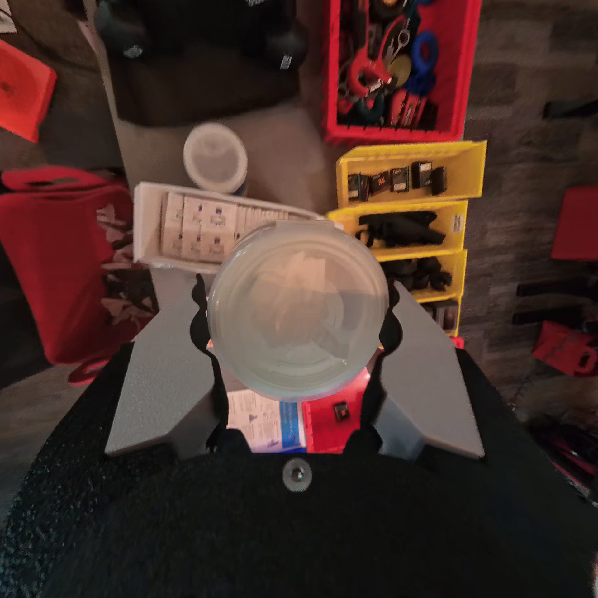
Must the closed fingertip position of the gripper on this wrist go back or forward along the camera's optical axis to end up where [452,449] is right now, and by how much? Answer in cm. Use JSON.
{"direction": "back", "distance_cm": 9.5}

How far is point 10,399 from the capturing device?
4.236 ft

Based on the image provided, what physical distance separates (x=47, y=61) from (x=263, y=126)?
1199 millimetres

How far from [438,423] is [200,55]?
667 millimetres

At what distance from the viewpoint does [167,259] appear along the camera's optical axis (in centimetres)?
38.7

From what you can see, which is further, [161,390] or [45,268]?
[45,268]

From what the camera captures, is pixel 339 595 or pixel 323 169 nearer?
pixel 339 595

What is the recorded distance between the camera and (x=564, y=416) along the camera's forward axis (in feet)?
6.856

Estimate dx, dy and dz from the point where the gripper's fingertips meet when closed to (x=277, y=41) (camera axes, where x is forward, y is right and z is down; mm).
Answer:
(241, -33, -390)

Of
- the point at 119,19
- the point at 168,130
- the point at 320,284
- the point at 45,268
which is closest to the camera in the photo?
the point at 320,284

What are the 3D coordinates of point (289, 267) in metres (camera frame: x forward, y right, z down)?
(0.106, -0.004, -0.013)

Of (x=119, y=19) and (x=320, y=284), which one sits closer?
(x=320, y=284)

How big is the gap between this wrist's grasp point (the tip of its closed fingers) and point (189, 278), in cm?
48.8

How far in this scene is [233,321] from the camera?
0.111 meters

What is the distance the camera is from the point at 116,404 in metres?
0.066

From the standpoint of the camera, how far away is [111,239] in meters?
0.762

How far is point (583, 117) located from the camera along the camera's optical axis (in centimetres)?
146.3

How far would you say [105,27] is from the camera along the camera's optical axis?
357 mm

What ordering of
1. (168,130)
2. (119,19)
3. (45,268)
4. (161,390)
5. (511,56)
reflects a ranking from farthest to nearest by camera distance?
(511,56) → (45,268) → (168,130) → (119,19) → (161,390)

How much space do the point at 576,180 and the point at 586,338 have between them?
983 mm

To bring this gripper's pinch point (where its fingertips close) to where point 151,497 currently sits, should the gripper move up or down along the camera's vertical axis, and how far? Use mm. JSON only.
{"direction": "down", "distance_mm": 51}

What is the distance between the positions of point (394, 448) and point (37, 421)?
2.012m

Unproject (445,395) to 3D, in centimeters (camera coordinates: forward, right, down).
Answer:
(6.9, 4.1, 2.7)

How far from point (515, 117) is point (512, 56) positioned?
0.283 metres

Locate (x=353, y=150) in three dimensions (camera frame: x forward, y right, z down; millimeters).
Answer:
(478, 104, -282)

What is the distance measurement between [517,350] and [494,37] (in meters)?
1.886

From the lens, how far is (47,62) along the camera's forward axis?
1.002 m
